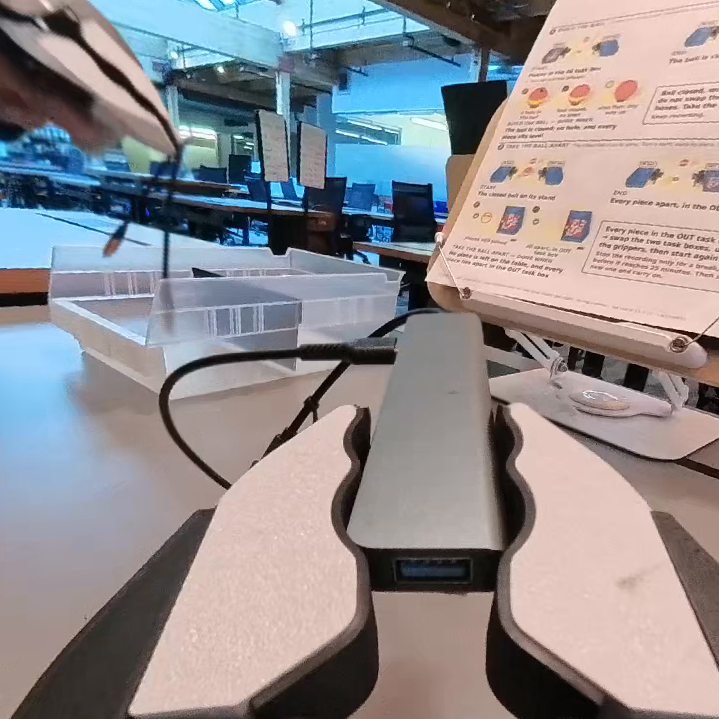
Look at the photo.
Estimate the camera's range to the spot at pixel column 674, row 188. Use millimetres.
405

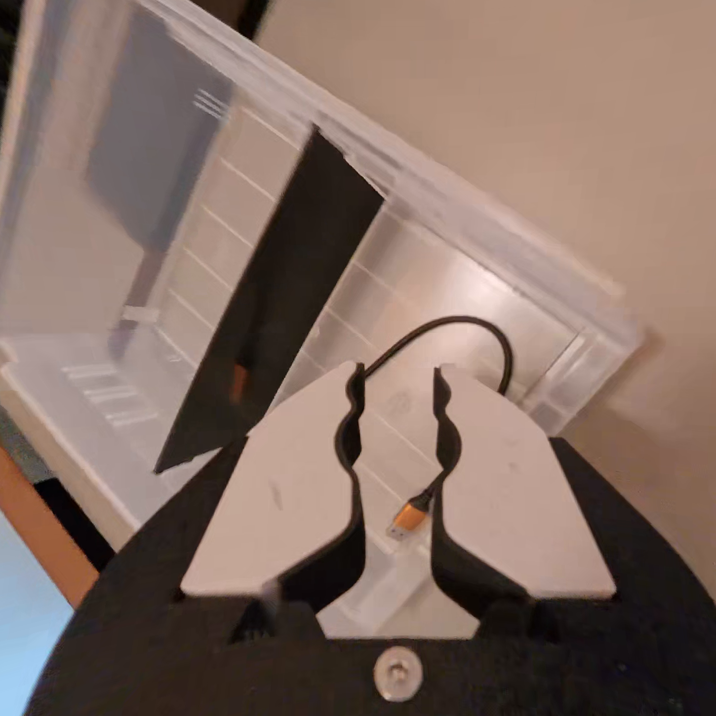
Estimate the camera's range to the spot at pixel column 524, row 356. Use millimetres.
206

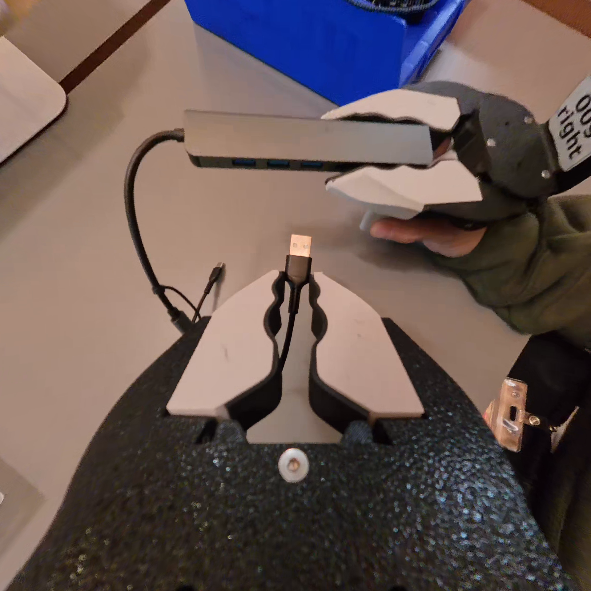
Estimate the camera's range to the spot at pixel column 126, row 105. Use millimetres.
294

